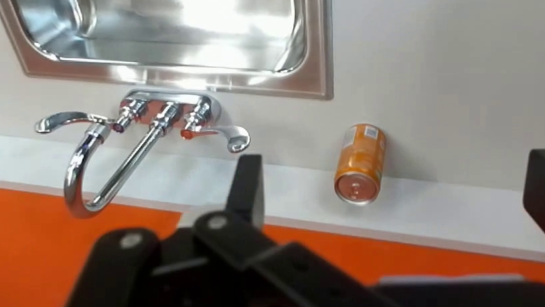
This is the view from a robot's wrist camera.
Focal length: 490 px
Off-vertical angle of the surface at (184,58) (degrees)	8
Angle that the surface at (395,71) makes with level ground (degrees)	0
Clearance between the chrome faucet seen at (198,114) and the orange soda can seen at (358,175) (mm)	130
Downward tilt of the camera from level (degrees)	47
